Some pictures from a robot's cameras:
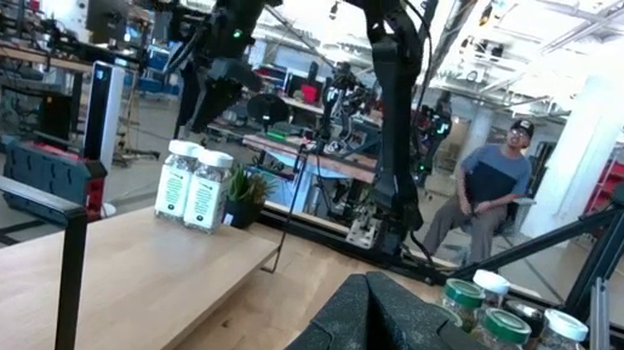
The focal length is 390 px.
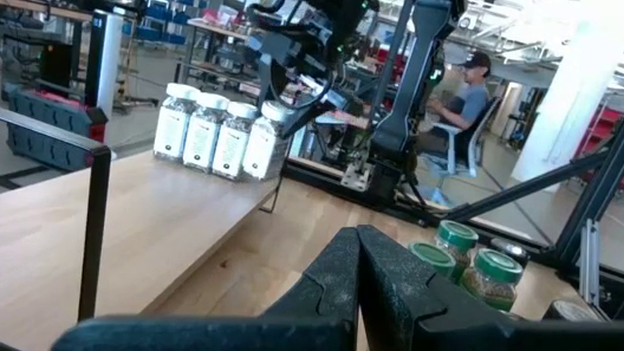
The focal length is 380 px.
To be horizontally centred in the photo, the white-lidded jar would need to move right.
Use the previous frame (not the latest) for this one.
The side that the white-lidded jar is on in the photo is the left.
